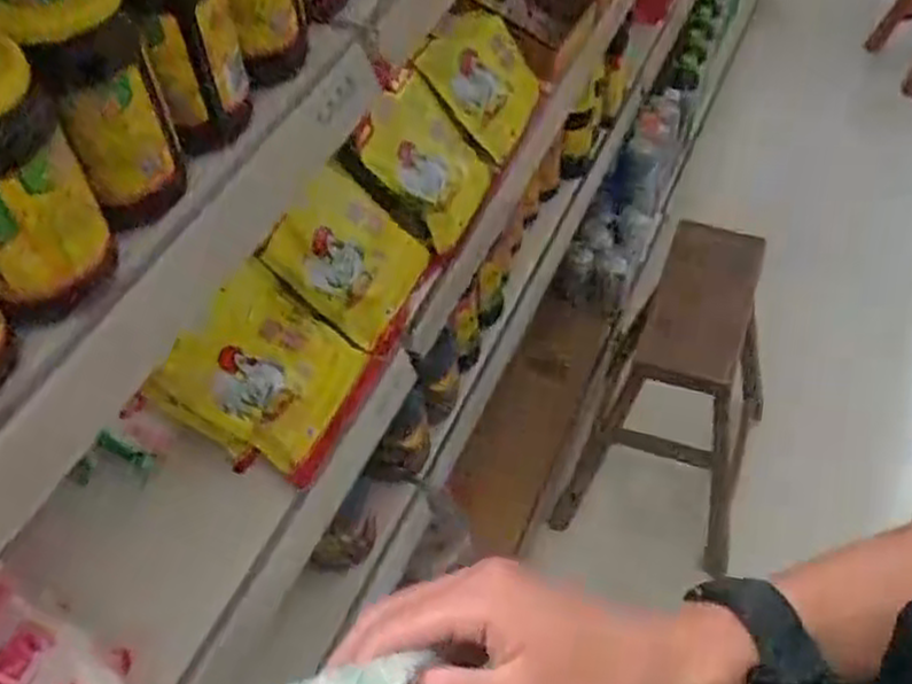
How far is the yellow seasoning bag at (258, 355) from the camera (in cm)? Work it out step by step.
Edge pixels: (179, 336), (322, 449)
Physical size: about 16.2 cm
Size in pixels = sqrt((322 - 179)^2 + (449 - 336)^2) = 182 px
Focal length: about 890 px
Distance from the camera = focal length * physical size / size in pixels = 890 * 16.2 / 182 = 79.2 cm
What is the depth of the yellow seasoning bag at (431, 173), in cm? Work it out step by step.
Edge pixels: (378, 101), (474, 216)
Physical size: about 15.6 cm
Size in pixels = sqrt((474 - 378)^2 + (216 - 101)^2) = 150 px
Distance from the camera = focal length * physical size / size in pixels = 890 * 15.6 / 150 = 92.6 cm
